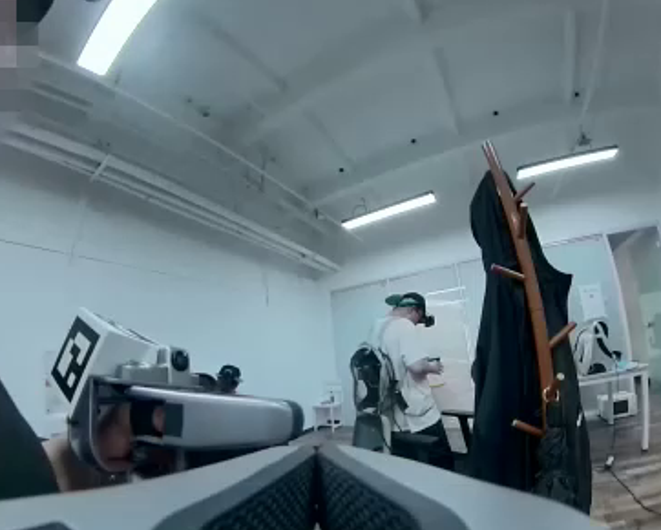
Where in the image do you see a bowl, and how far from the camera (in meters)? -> no bowl in this image
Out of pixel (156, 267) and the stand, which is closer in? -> the stand
